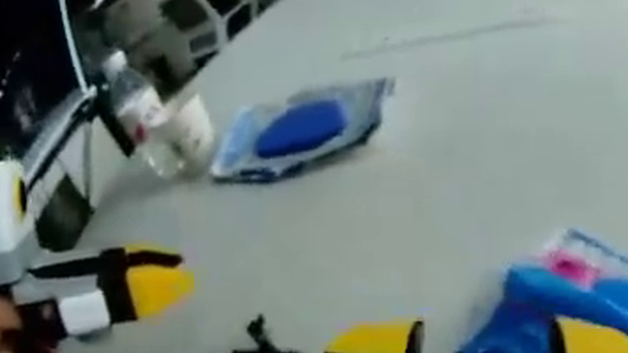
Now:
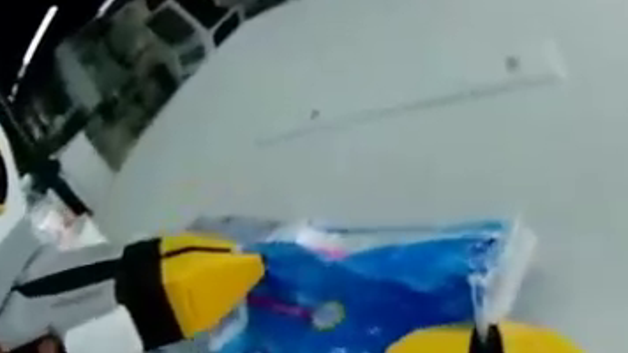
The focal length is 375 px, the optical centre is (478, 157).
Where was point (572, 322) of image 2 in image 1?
[567, 105]
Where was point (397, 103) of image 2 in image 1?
[448, 32]
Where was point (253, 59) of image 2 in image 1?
[304, 20]
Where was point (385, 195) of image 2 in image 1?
[450, 69]
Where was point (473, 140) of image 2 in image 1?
[502, 45]
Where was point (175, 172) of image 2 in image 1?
[251, 87]
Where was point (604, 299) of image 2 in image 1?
[583, 97]
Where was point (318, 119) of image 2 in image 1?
[387, 43]
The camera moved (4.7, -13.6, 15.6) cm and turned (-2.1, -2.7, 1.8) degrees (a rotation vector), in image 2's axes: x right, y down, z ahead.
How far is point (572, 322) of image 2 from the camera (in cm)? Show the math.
In image 1: (567, 105)
Lens distortion: too large to triangulate
Estimated depth: about 15.9 cm
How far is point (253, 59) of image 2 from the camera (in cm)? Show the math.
In image 1: (304, 20)
Lens distortion: too large to triangulate
Estimated depth: about 56.0 cm
